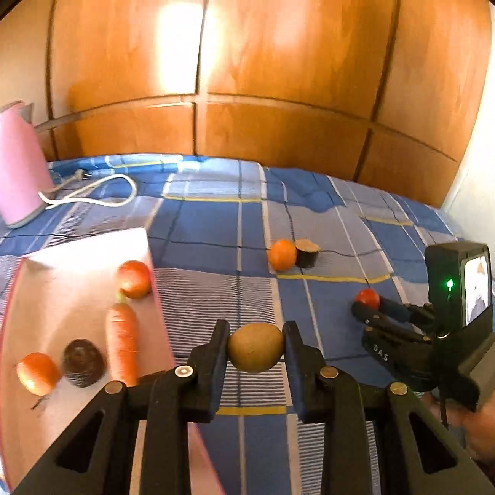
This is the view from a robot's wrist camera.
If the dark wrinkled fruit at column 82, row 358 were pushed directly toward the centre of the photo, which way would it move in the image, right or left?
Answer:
right
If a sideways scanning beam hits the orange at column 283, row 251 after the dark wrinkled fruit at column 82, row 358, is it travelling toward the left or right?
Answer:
right
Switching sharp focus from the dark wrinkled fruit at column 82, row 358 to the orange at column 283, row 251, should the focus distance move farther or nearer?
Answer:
farther
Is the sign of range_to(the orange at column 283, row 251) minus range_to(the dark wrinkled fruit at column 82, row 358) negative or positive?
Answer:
positive
